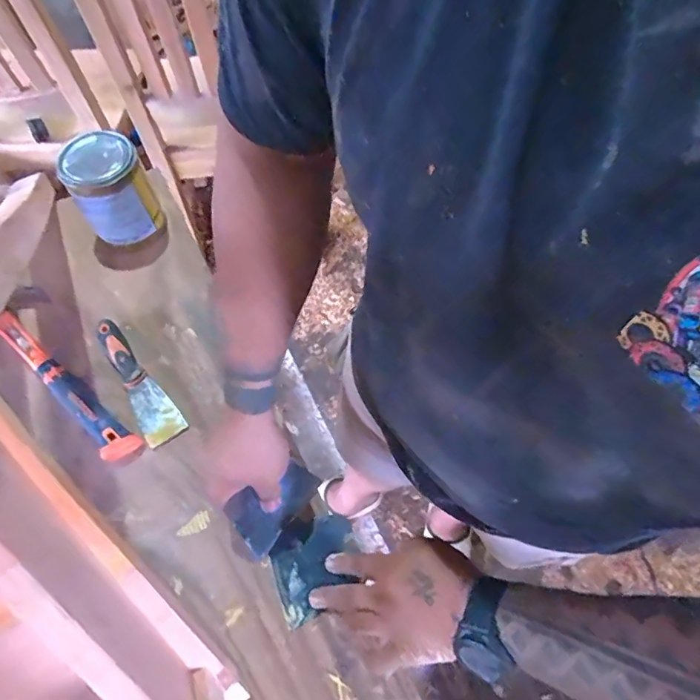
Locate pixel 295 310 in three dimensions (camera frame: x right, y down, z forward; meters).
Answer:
(-0.052, -0.038, 0.476)

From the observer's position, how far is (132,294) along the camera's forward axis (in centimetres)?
70.8

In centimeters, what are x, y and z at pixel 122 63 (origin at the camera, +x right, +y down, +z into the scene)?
(-50.5, -63.7, 110.0)

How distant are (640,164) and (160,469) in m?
0.592

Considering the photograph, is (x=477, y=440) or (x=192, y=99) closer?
(x=477, y=440)

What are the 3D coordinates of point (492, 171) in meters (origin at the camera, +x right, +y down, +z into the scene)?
(0.054, -0.068, 0.190)

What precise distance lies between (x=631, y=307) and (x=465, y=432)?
16.9 cm

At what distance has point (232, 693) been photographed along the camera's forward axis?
0.474 metres

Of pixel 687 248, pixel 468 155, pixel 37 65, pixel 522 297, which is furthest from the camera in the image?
pixel 37 65

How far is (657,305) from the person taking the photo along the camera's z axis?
169 millimetres

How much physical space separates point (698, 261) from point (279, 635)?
52.4 cm

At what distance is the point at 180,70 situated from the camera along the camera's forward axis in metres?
1.194

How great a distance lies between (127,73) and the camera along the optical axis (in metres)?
1.109

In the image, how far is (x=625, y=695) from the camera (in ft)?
0.983

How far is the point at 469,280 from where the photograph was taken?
0.761ft

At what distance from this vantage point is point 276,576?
53.5 cm

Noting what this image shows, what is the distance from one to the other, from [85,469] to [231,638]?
0.255 metres

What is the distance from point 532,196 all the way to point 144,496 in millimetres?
564

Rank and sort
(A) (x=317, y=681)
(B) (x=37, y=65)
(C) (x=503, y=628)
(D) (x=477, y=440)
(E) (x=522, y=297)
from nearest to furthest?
(E) (x=522, y=297), (D) (x=477, y=440), (C) (x=503, y=628), (A) (x=317, y=681), (B) (x=37, y=65)

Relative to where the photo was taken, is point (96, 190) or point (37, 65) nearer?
point (96, 190)

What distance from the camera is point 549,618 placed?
1.166 feet

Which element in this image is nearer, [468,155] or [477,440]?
[468,155]

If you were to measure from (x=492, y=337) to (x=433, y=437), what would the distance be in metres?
0.146
